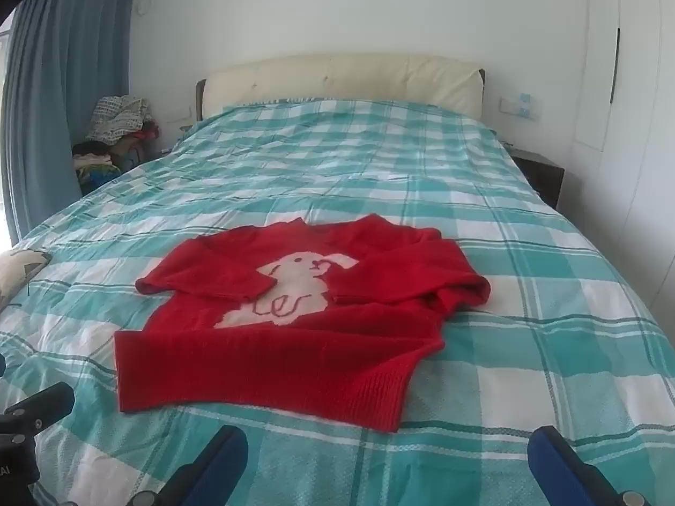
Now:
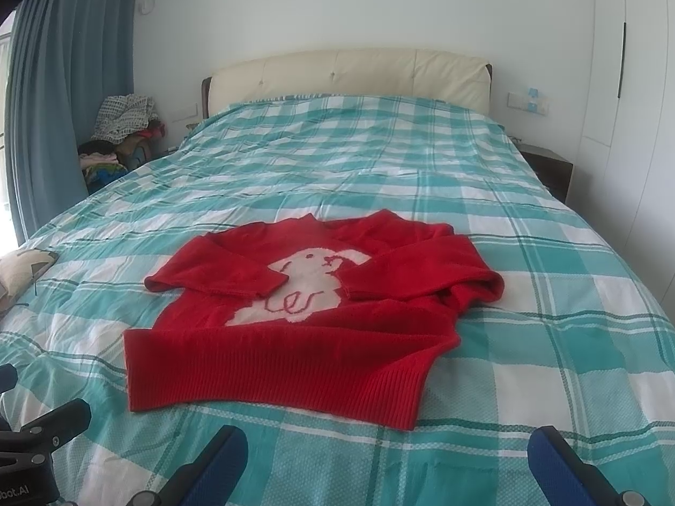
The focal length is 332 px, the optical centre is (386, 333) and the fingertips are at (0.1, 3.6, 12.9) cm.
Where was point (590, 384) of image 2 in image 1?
[576, 387]
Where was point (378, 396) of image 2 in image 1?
[362, 398]
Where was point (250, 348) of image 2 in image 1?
[236, 350]
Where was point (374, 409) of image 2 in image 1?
[358, 411]
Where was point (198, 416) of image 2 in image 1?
[185, 416]
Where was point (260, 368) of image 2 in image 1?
[246, 370]
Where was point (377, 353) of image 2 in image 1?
[362, 356]
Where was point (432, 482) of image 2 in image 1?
[415, 484]
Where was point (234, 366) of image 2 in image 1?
[219, 368]
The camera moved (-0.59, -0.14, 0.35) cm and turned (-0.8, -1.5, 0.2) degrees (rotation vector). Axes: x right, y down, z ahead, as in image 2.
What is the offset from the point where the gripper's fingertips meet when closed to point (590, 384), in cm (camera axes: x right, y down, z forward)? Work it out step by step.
In image 1: (576, 387)
Lens distortion: too large to triangulate
Estimated depth: about 29.1 cm
Right of the camera: about 20.9 cm
Down from the camera: about 5.3 cm
From the fingertips = (right, down, depth) - fingertips = (20.9, 5.3, 29.1) - (0.1, 3.6, 12.9) = (20.8, 1.7, 16.2) cm
Is that point where the fingertips would close? no
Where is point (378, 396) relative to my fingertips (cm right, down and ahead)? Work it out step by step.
In image 1: (362, 398)
Lens distortion: small
Without the rotation = (362, 398) rotated by (0.8, 1.5, -0.2) degrees = (371, 393)
Disparity in x = 371 - 378 = -7 px, too small to triangulate
Estimated depth: about 26.5 cm
Right of the camera = (x - centre x) * depth / focal length = (378 - 386) * 26.5 / 332 = -0.6 cm
Down from the camera = (y - centre y) * depth / focal length = (396 - 333) * 26.5 / 332 = 5.0 cm
From the fingertips = (right, down, depth) - fingertips = (-0.6, 5.0, 26.5) - (0.1, 3.6, 12.9) = (-0.7, 1.4, 13.6) cm
Is that point where the fingertips would close? no
